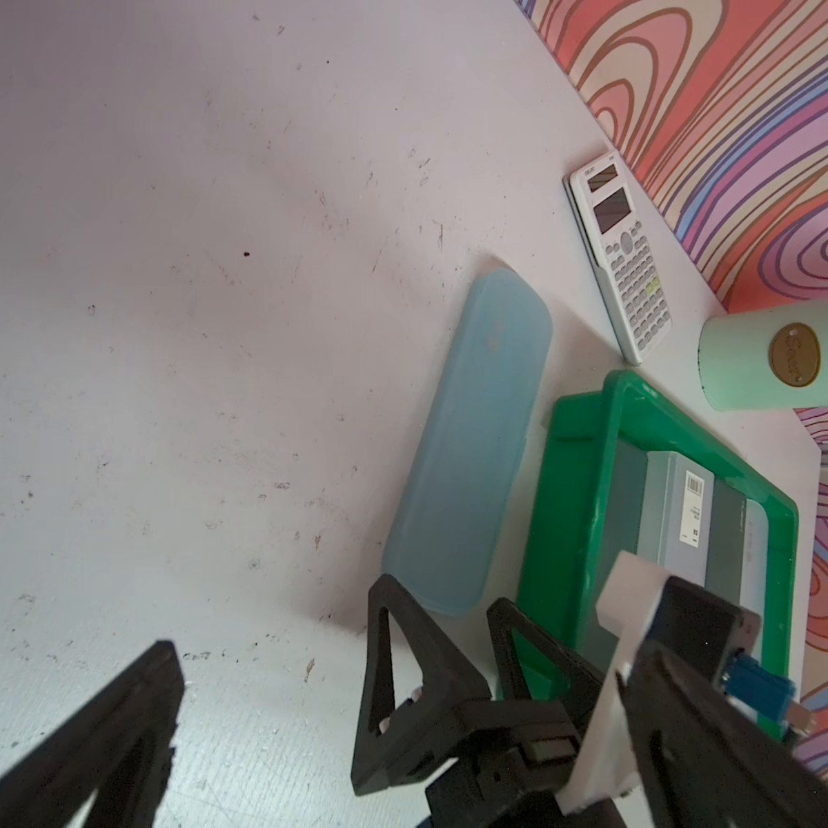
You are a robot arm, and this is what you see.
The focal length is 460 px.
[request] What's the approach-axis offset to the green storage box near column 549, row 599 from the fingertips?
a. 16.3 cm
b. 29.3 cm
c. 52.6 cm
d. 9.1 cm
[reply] a
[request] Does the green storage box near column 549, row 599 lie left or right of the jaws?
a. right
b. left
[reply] a
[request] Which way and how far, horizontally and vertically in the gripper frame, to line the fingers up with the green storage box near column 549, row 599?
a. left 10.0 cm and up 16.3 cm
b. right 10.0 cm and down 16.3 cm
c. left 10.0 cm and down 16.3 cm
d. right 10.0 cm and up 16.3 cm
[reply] b
